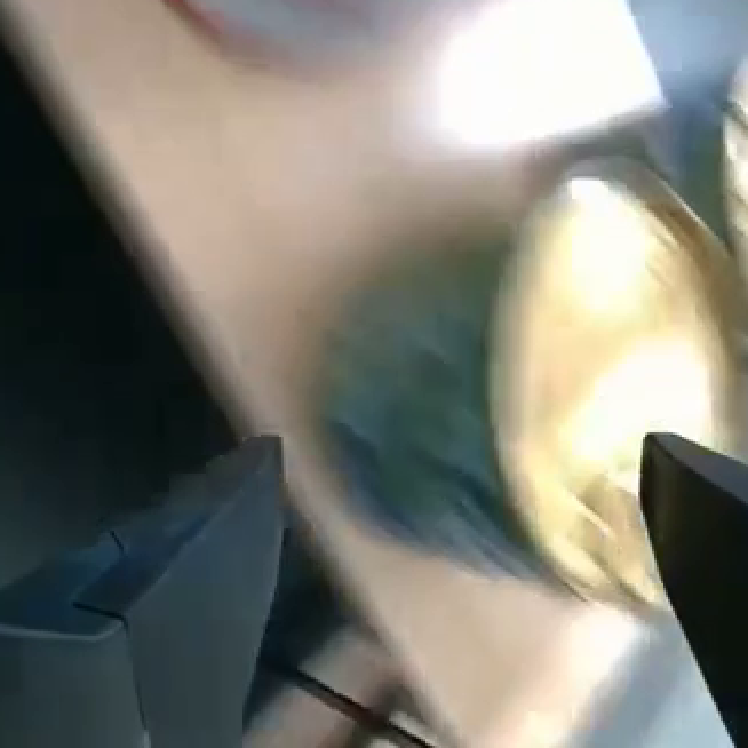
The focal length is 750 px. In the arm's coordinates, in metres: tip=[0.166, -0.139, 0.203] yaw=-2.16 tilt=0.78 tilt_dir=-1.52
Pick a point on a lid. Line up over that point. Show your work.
Lid: at (614, 369)
Spot straight below the gripper: (227, 437)
Gap right in the picture ≈ 0.065 m
Gap up in the picture ≈ 0.016 m
Picture right, in the arm's axes = (cos(yaw), sin(yaw)) = (cos(-2.16), sin(-2.16)) = (-0.556, -0.831)
Picture up, in the arm's axes = (-sin(yaw), cos(yaw)) = (0.831, -0.556)
Move = gap right × picture right + gap up × picture up = 0.065 × (-0.556, -0.831) + 0.016 × (0.831, -0.556) = (-0.023, -0.063) m
Goal = tip + move = (0.166, -0.139) + (-0.023, -0.063) = (0.143, -0.202) m
Distance to move = √((-0.023)² + (-0.063)²) = 0.067 m
Lined up before moving (within 0.02 m)? 0.067 ≥ 0.02, so no
